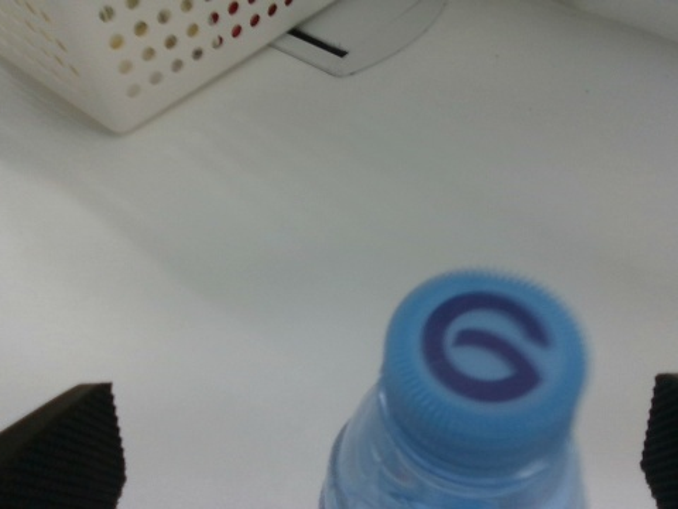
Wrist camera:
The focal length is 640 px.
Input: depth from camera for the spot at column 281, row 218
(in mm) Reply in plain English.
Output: Measured from the camera, the spot at column 281, row 218 is 339 mm away.
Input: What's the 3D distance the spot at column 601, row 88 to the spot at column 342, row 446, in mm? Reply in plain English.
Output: The distance of the spot at column 601, row 88 from the spot at column 342, row 446 is about 294 mm.
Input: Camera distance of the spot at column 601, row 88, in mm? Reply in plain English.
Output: The spot at column 601, row 88 lies at roughly 411 mm from the camera.
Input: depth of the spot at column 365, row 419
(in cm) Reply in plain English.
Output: Looking through the camera, the spot at column 365, row 419 is about 25.9 cm away.
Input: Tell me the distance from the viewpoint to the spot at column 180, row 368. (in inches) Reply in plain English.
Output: The range from the camera to the spot at column 180, row 368 is 11.1 in.
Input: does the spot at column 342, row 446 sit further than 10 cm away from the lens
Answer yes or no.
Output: yes
